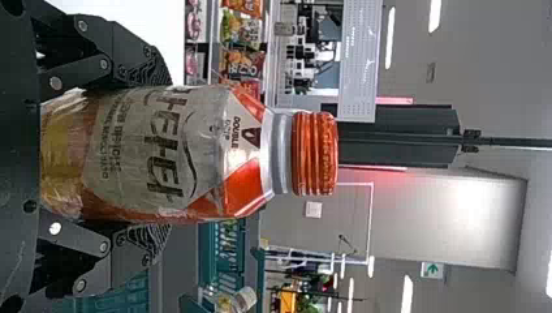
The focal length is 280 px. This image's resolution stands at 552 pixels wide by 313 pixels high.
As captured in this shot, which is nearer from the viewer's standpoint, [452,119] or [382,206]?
[452,119]

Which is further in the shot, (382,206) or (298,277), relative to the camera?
(298,277)

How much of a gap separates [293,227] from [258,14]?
1.597 metres

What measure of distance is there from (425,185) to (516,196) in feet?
2.131

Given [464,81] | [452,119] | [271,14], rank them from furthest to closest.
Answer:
[464,81] → [452,119] → [271,14]

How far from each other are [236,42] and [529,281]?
2.549 meters

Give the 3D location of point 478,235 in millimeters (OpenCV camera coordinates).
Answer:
(1546, 611, 2133)

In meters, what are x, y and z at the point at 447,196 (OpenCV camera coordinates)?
(1.308, 0.312, 2.140)

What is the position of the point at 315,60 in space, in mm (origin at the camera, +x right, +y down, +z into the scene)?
(1220, -2917, 8680)

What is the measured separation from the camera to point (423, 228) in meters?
2.185

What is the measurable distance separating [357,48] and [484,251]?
1871 millimetres

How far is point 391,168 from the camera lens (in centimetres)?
225.6

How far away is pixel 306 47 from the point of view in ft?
29.319

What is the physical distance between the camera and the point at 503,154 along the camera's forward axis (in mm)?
2327

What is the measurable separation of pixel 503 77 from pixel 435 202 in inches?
52.61

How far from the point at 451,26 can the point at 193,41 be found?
11.135 ft

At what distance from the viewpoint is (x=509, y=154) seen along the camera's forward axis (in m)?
2.262

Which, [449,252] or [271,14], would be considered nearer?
[271,14]

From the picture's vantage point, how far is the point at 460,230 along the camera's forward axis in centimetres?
214.7

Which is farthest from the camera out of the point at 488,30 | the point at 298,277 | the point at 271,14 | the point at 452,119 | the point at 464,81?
the point at 298,277

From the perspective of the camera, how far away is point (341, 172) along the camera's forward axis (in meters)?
2.247

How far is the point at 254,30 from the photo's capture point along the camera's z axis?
4.898 ft

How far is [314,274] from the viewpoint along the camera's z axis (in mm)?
7563
